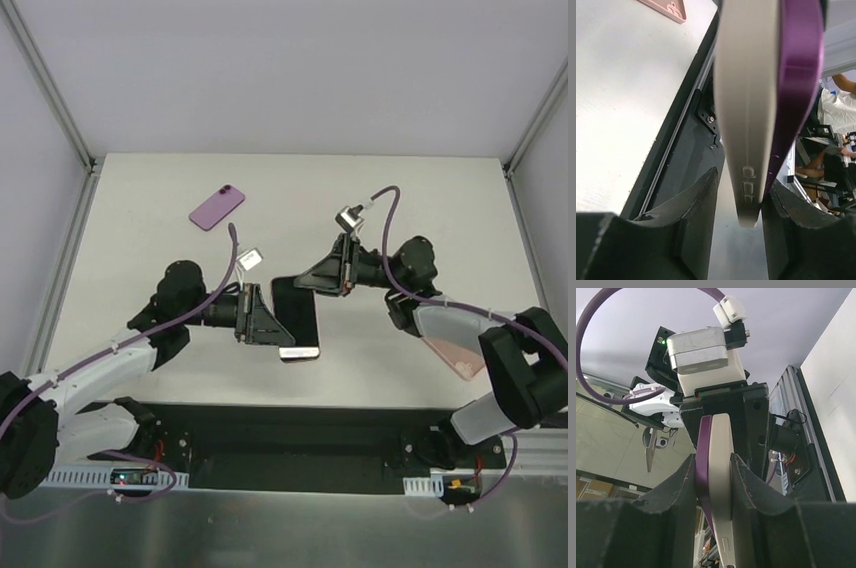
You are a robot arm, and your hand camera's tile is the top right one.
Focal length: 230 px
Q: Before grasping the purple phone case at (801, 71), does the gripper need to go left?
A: no
